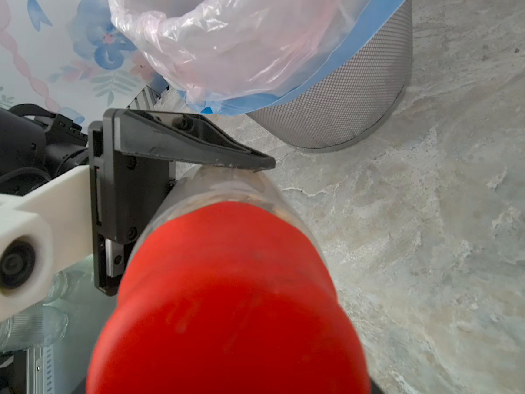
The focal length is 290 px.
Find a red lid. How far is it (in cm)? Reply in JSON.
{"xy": [209, 328], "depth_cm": 5.7}
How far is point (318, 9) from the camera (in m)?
0.19
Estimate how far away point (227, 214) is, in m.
0.09
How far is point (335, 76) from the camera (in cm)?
28.1
